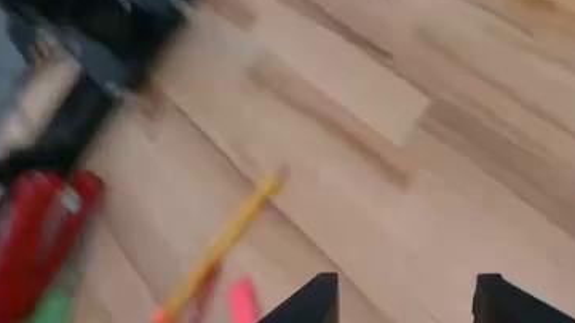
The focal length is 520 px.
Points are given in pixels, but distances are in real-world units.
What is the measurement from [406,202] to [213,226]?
0.580ft

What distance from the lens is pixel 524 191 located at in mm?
302

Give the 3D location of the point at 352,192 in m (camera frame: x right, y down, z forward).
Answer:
(0.048, 0.023, 0.377)

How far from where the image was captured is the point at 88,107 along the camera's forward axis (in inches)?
22.48

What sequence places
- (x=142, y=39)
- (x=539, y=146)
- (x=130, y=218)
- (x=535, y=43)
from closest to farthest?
(x=539, y=146) → (x=535, y=43) → (x=130, y=218) → (x=142, y=39)

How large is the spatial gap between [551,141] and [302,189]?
0.18 m

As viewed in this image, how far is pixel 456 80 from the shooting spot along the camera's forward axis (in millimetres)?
355

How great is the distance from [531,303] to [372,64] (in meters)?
0.34

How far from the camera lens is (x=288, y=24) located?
471 millimetres

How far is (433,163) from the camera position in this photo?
1.133 feet

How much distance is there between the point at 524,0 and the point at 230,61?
26.4cm

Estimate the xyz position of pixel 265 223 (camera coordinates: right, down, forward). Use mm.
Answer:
(-16, 49, 416)

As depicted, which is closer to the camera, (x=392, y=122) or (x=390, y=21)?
(x=392, y=122)

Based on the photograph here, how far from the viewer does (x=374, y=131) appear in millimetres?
382

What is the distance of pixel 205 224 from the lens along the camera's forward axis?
0.45m

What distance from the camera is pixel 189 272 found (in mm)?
448

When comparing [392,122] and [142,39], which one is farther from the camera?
[142,39]

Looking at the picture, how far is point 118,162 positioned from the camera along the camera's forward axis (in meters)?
0.55

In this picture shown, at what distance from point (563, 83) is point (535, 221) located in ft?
0.29

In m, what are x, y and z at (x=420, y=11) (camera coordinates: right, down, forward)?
(0.102, -0.113, 0.392)

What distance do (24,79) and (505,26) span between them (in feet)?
1.98

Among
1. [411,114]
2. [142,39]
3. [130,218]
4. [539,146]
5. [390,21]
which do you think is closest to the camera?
[539,146]

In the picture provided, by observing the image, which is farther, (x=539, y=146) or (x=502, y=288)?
(x=539, y=146)
